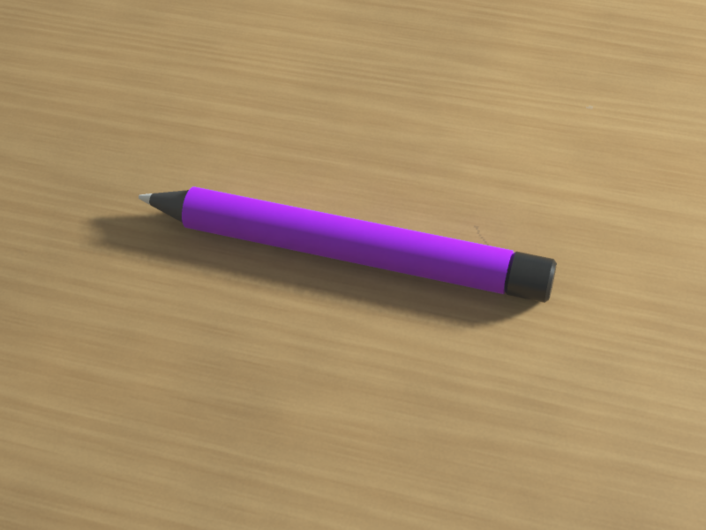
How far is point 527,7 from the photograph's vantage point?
0.380 meters

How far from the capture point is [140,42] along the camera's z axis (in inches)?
15.00

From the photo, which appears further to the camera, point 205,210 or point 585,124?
point 585,124

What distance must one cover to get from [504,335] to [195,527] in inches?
3.84

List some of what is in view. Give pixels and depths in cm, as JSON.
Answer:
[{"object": "marker", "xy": [361, 242], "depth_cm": 31.1}]

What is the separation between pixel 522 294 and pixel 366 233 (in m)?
0.047

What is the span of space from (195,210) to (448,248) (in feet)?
0.246

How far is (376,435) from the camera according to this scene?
28.8 cm

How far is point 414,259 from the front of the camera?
308 millimetres

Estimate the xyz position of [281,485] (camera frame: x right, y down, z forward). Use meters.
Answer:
(-0.018, 0.056, 0.281)

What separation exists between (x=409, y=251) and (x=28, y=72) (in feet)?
0.512

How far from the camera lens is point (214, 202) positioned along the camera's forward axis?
32.1cm

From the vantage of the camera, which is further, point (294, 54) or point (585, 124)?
point (294, 54)

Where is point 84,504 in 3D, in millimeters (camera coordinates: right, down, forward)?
(-69, 61, 281)

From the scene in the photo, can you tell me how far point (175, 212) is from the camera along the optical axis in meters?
0.325

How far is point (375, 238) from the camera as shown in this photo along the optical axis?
1.018 ft

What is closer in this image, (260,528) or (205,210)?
(260,528)

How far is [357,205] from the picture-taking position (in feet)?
1.094
